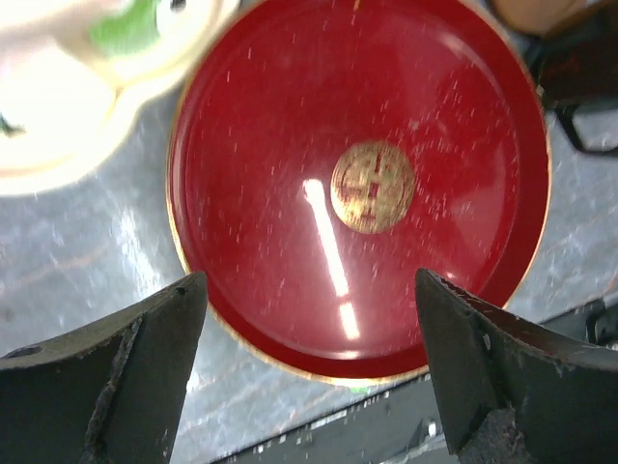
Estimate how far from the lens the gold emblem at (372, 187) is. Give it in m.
approximately 0.298 meters
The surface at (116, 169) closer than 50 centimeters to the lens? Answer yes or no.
yes
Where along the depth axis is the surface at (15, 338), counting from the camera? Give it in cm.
approximately 24.9 centimeters
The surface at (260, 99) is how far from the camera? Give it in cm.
approximately 26.8 centimeters
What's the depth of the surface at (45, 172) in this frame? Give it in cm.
approximately 23.3 centimeters
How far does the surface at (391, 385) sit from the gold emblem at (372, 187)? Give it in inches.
approximately 6.8 inches
